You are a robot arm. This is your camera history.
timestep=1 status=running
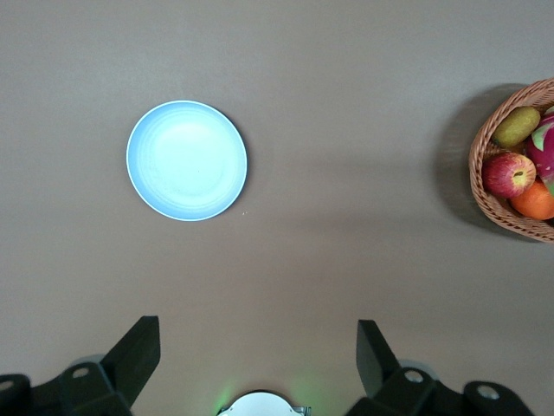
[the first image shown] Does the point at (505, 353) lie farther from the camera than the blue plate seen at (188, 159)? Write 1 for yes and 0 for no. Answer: 1
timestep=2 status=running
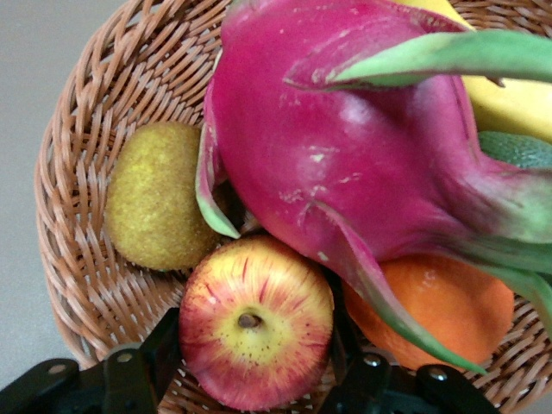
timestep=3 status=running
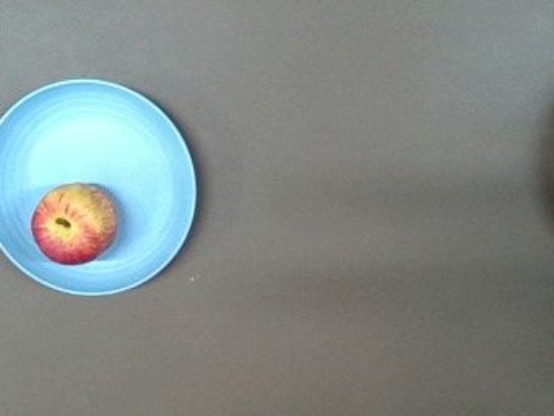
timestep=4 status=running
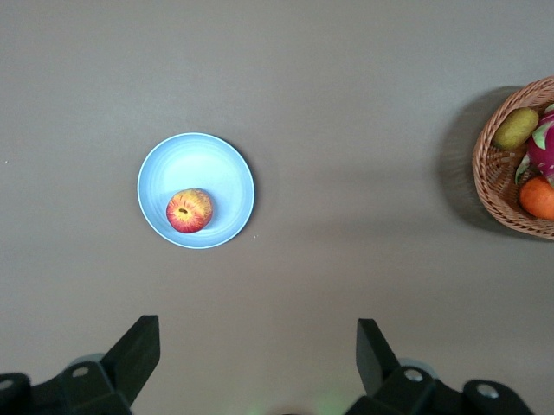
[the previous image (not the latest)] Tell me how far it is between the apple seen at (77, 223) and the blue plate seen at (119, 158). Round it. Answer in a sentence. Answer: The apple seen at (77, 223) and the blue plate seen at (119, 158) are 3 in apart.
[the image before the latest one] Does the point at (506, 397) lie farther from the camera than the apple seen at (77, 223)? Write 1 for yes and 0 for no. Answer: 1
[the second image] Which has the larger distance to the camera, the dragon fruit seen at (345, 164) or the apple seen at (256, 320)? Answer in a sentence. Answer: In terms of distance to the camera, between the dragon fruit seen at (345, 164) and the apple seen at (256, 320) the larger belongs to the apple.
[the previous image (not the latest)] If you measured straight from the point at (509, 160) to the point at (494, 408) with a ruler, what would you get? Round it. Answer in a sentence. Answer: As the crow flies, the point at (509, 160) to the point at (494, 408) is 10 in.
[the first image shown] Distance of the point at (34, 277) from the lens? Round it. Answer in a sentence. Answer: The image puts the point at (34, 277) at a depth of 25 in.
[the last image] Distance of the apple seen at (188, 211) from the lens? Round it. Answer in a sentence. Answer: The apple seen at (188, 211) is at a depth of 21 in.
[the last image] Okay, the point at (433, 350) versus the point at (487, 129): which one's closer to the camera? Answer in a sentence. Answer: When the point at (433, 350) and the point at (487, 129) are compared by distance to the camera, the closer is the point at (487, 129).
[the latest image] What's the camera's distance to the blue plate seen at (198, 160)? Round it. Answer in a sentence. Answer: The camera's distance to the blue plate seen at (198, 160) comes out to 23 in.
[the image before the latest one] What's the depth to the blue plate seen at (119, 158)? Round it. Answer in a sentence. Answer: The range from the camera to the blue plate seen at (119, 158) is 23 in.
